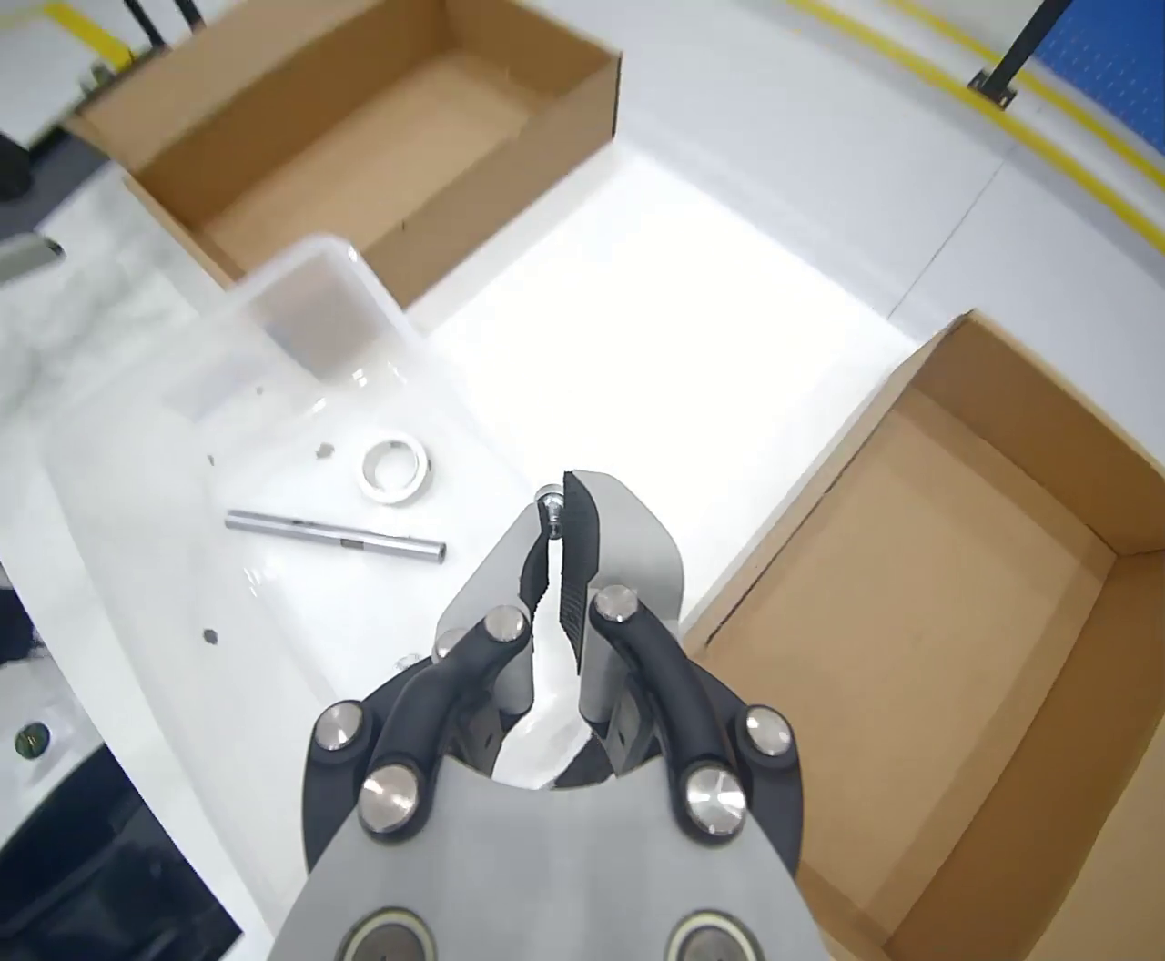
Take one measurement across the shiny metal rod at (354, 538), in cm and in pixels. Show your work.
Physical size ≈ 15.3 cm
Opposite edges: (225, 518), (445, 553)
Size in the image = √((445 − 225)² + (553 − 518)²) = 223 px
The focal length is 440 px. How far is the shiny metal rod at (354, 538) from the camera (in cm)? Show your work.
Depth = focal length × physical size / size in the image = 440 × 15.3 / 223 = 30.2 cm
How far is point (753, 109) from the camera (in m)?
1.153
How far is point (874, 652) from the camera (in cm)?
26.2
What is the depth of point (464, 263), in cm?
34.5
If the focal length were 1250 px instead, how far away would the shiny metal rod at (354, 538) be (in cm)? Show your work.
Depth = focal length × physical size / size in the image = 1250 × 15.3 / 223 = 85.8 cm
